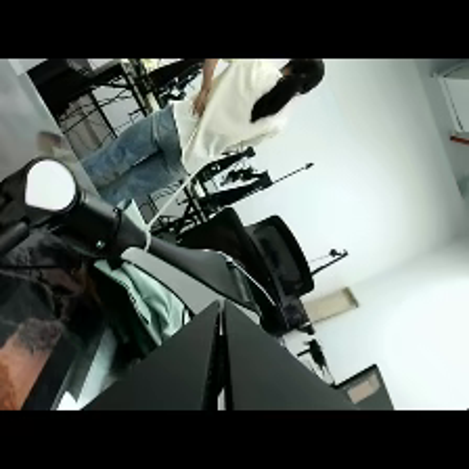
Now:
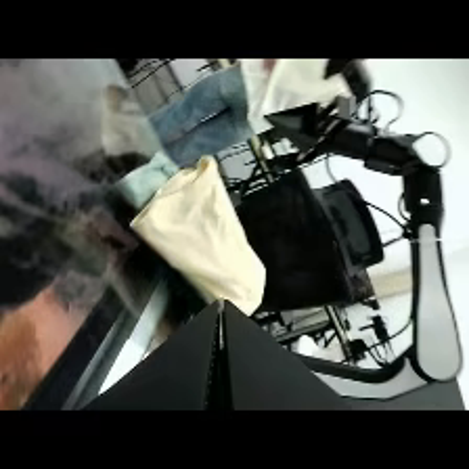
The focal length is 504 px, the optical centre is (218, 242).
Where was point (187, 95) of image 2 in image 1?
[120, 139]
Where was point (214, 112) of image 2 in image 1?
[147, 154]
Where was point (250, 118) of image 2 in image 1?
[182, 159]
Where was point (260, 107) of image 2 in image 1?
[192, 149]
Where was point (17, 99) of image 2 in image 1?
out of view
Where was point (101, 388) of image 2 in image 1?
hidden
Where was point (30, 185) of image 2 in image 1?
out of view
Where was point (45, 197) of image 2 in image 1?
out of view
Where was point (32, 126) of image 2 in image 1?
out of view
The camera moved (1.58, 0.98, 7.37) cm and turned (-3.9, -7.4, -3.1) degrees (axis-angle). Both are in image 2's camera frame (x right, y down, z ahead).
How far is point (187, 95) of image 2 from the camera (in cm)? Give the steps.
Match in image 1: (120, 139)
Lens distortion: small
Corrected for the turn = (120, 139) rotated by (3.9, 7.4, 3.1) degrees = (192, 101)
Shift in y = 101 - 95 = 6 px, too small to triangulate
Depth ~ 252.6 cm
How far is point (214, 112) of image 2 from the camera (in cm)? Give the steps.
Match in image 1: (147, 154)
Lens distortion: small
Corrected for the turn = (147, 154) rotated by (3.9, 7.4, 3.1) degrees = (218, 117)
Shift in y = 117 - 112 = 5 px, too small to triangulate
Depth ~ 251.8 cm
